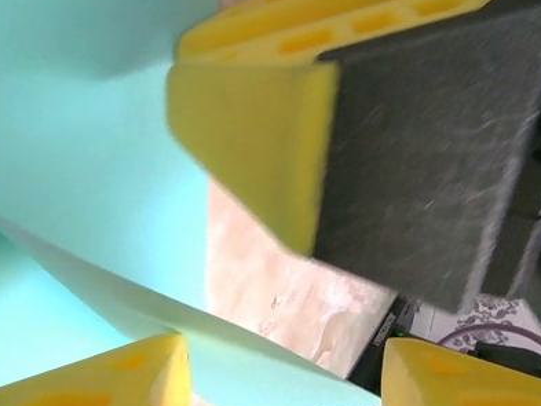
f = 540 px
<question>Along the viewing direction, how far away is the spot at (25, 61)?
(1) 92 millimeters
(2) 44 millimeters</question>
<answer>1</answer>
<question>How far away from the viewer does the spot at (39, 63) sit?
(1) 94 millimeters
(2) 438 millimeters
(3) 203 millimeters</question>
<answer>1</answer>
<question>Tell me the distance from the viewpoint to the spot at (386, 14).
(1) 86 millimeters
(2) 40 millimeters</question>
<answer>1</answer>
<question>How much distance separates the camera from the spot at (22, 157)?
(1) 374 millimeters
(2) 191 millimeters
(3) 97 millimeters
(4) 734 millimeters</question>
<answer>3</answer>
